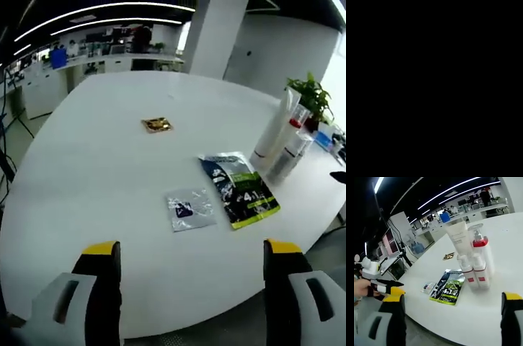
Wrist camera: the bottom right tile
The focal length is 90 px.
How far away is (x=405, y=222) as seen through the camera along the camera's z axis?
404.8cm

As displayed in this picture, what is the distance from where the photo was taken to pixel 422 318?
0.237 metres

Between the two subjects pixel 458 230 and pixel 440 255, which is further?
pixel 440 255

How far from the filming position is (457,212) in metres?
3.990

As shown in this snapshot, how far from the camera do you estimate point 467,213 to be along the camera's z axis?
219.8 cm

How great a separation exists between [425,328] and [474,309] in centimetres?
15.8

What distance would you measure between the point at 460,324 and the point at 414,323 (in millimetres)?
160

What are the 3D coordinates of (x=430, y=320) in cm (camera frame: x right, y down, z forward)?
(-3.1, 17.9, 21.7)

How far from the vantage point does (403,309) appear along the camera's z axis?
8.4 cm

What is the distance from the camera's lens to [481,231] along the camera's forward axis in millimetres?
176

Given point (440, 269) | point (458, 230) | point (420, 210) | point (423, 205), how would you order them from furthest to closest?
point (420, 210) → point (423, 205) → point (440, 269) → point (458, 230)

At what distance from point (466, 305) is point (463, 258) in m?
0.129

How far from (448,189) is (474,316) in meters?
4.995

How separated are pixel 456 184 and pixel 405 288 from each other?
4.794m

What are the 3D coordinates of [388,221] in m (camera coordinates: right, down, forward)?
(-2.711, -2.022, 3.668)

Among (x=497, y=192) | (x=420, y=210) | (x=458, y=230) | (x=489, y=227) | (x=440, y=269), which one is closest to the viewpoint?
(x=458, y=230)

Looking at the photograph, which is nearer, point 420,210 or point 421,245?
point 421,245

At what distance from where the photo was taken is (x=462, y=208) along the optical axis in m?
3.788

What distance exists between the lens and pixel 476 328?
0.140 m

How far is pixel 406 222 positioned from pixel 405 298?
4613 millimetres

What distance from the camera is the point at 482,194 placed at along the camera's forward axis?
253.7cm

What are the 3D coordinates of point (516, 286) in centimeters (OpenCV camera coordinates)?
(20.0, 7.2, 15.2)

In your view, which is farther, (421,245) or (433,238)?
(421,245)
